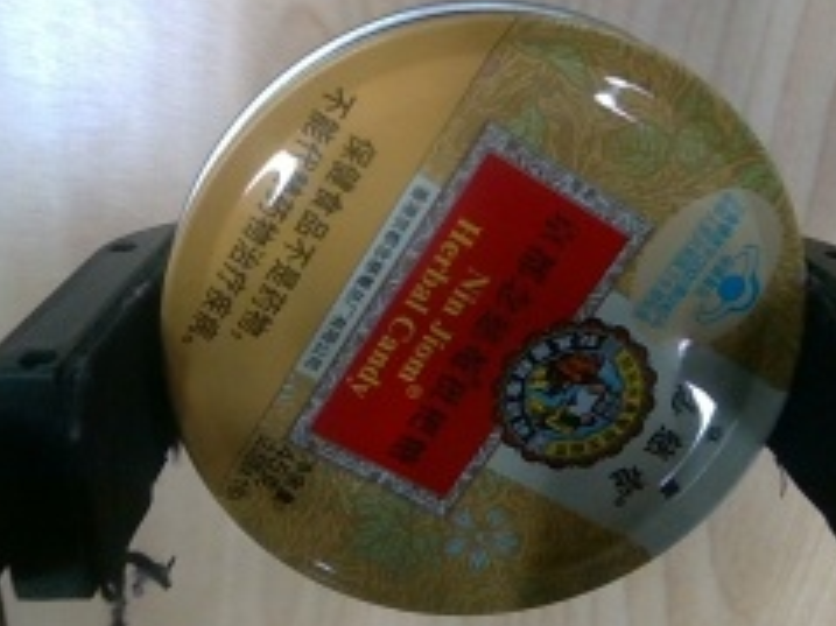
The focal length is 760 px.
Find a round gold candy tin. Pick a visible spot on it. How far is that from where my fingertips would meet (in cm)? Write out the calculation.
Where the fingertips would meet: at (450, 295), depth ≈ 11.2 cm
Round gold candy tin: at (487, 274), depth ≈ 6.7 cm
Ahead = object depth - fingertip depth = 6.7 - 11.2 = -4.5 cm
Right of the fingertips ≈ 0.0 cm
Down from the fingertips ≈ -0.5 cm
Distance = sqrt(ahead^2 + right^2 + down^2) = sqrt((-4.5)^2 + 0.0^2 + (-0.5)^2) = 4.5 cm
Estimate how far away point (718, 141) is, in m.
0.065
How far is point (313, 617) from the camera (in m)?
0.192
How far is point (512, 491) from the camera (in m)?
0.074
